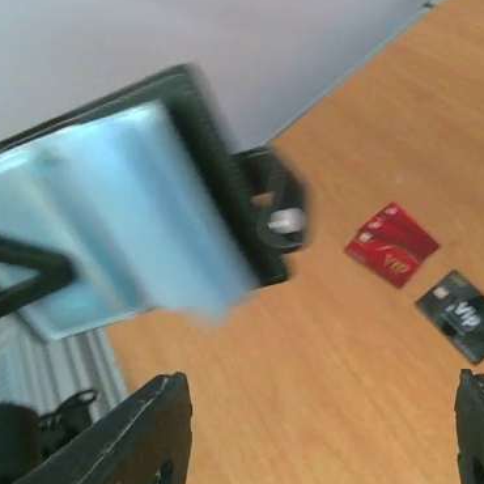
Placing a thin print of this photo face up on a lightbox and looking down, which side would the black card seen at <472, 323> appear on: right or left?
right
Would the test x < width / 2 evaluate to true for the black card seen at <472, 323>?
no
